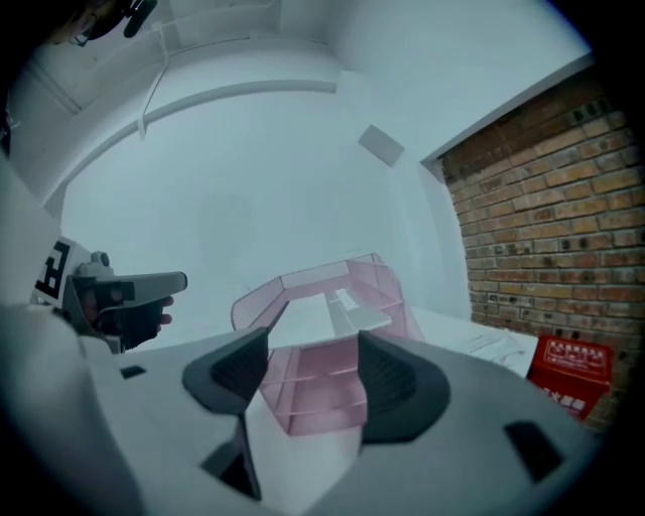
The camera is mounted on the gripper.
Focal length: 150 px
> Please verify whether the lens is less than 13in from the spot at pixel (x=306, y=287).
no
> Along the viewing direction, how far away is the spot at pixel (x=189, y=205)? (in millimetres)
roughly 494mm
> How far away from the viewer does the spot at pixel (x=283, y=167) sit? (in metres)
roughly 0.592m
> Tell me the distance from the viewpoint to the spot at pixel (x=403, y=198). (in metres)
roughly 0.689m
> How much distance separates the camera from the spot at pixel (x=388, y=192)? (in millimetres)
roughly 703mm
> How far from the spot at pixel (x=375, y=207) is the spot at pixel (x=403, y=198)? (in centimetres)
roughly 17.6cm
